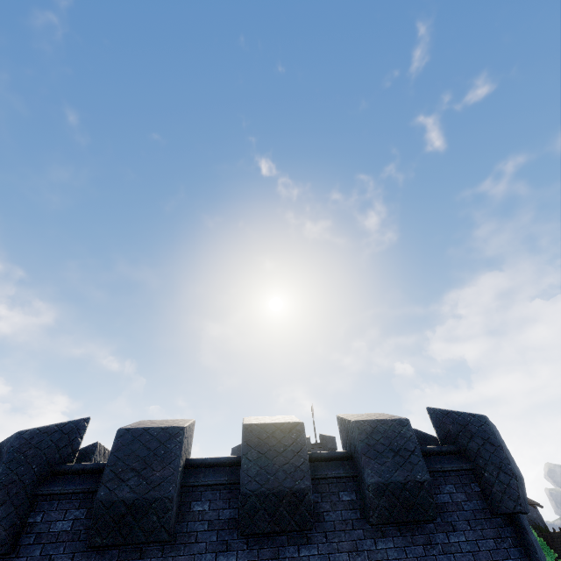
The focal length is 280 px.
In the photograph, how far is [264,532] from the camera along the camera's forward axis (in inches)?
201

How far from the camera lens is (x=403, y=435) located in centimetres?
627

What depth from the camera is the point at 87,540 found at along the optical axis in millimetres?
4996

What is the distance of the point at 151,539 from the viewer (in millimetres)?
4875

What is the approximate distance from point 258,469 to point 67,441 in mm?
4191

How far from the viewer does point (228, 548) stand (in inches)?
201

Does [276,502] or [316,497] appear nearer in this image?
[276,502]

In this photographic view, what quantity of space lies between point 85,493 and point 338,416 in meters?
5.66

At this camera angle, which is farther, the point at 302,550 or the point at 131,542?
the point at 302,550

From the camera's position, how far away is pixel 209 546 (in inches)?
201

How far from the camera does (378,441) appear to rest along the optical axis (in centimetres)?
613

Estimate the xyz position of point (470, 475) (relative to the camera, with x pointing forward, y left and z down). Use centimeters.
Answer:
(629, -426, 438)

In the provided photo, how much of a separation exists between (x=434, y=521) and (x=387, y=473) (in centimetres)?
130

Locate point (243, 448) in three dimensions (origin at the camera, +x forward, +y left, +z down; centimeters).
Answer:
(576, 77, 345)

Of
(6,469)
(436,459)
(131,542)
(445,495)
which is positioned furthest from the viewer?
(436,459)

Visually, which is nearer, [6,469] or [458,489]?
[6,469]

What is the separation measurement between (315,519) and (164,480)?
9.89 feet

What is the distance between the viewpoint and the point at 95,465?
577cm

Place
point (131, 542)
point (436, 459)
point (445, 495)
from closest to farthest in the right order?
1. point (131, 542)
2. point (445, 495)
3. point (436, 459)

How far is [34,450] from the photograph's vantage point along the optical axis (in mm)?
5594

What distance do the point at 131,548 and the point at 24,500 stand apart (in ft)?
7.22

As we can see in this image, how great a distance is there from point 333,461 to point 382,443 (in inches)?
46.1

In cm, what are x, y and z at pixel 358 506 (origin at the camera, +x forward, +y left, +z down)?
(571, -158, 460)
